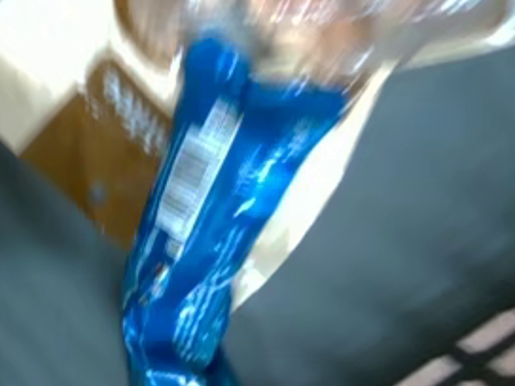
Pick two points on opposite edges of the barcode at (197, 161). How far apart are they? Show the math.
Real size ≈ 5.0 cm
Opposite edges: (165, 232), (225, 103)
Size in the image = √((225 - 165)² + (232 - 103)²) = 142 px
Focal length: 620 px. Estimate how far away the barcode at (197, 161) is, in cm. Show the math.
Distance from the camera = focal length × real size / size in the image = 620 × 5.0 / 142 = 21.8 cm
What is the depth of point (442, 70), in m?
0.265
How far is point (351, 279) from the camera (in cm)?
27.7
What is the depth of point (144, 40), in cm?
23.0
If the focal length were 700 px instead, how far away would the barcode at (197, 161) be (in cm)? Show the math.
Distance from the camera = focal length × real size / size in the image = 700 × 5.0 / 142 = 24.6 cm
